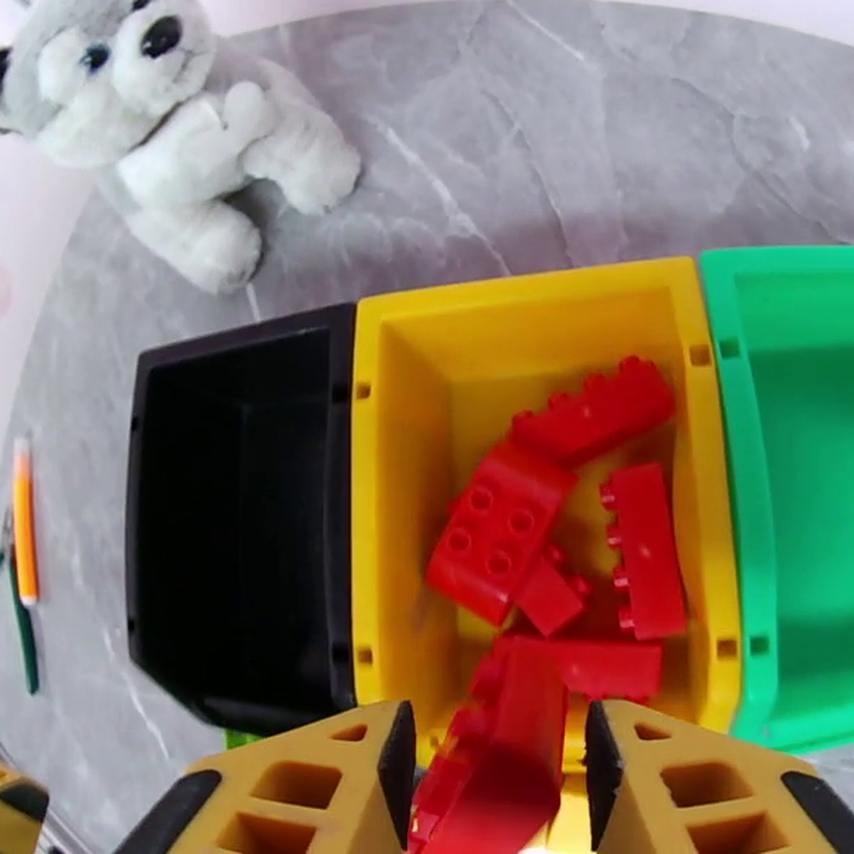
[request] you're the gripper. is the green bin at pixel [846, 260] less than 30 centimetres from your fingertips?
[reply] Yes.
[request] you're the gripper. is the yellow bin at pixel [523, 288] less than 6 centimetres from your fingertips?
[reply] No.
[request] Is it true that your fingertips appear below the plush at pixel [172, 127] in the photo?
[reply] Yes.
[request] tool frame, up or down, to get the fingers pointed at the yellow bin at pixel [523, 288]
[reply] Up.
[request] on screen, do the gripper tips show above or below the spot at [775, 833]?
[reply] Above.
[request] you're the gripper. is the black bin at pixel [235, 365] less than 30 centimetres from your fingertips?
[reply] Yes.
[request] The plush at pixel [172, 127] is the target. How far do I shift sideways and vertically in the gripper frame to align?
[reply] Left 15.9 centimetres, then up 11.3 centimetres.
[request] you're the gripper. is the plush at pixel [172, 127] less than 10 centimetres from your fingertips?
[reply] No.
